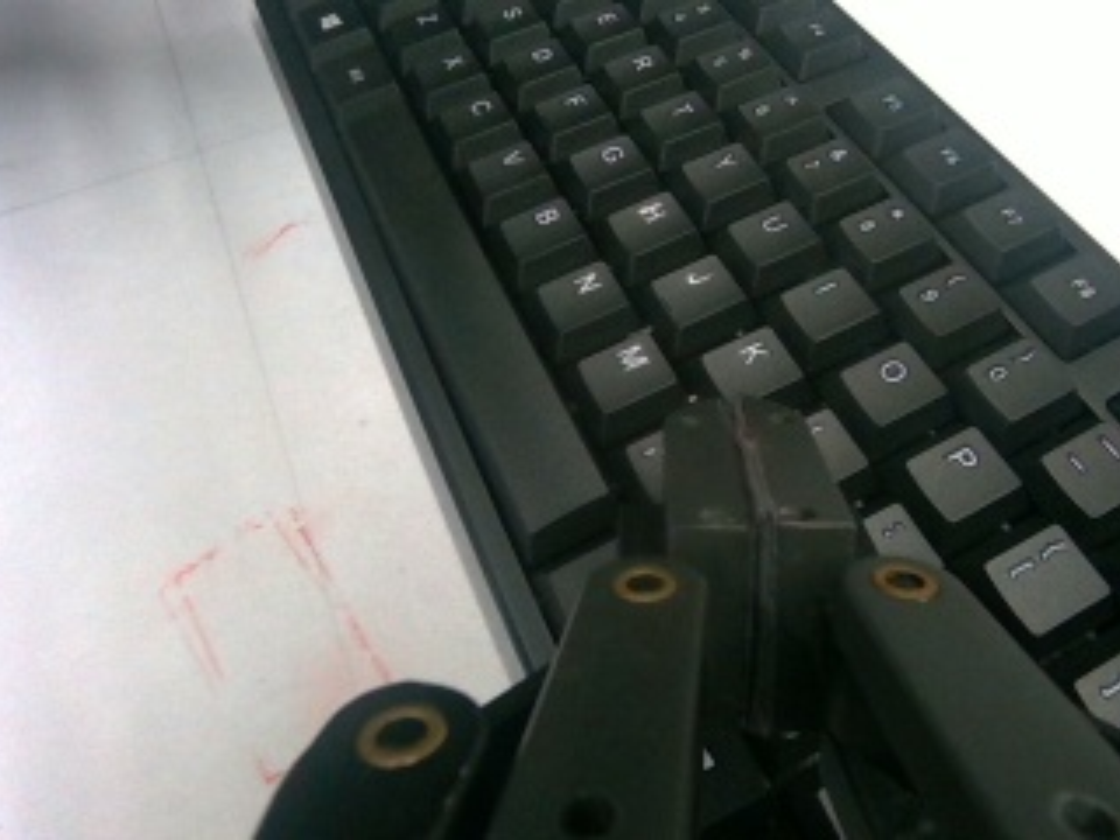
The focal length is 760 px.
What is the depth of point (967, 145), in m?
0.152
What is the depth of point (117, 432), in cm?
15.1
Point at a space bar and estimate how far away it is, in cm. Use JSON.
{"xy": [544, 481], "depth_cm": 12.3}
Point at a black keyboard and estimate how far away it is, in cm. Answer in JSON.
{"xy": [673, 204], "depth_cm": 14.9}
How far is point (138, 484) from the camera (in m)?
0.145
